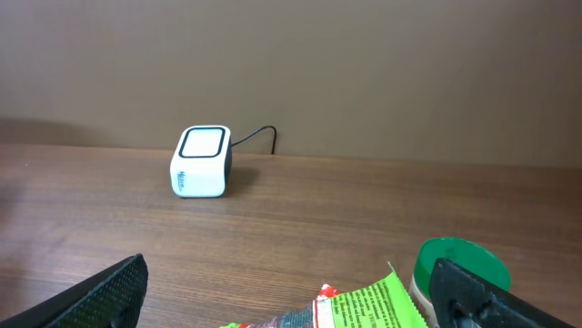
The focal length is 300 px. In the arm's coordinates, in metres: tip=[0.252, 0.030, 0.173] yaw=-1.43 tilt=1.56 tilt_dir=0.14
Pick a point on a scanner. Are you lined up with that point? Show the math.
Scanner: at (201, 161)
Going straight down, the gripper lands: below the image
Offset right in the image ≈ -0.145 m
Offset up in the image ≈ 0.366 m
Image right, in the arm's axes = (cos(yaw), sin(yaw)) = (cos(-1.43), sin(-1.43)) = (0.140, -0.990)
Image up, in the arm's axes = (-sin(yaw), cos(yaw)) = (0.990, 0.140)
Move = offset right · image right + offset up · image up = -0.145 · (0.140, -0.990) + 0.366 · (0.990, 0.140) = (0.342, 0.195) m
Target = tip + move = (0.252, 0.030) + (0.342, 0.195) = (0.594, 0.225) m
Distance to move = √(0.342² + 0.195²) = 0.394 m
Lined up (within 0.02 m)? 0.394 ≥ 0.02, so no
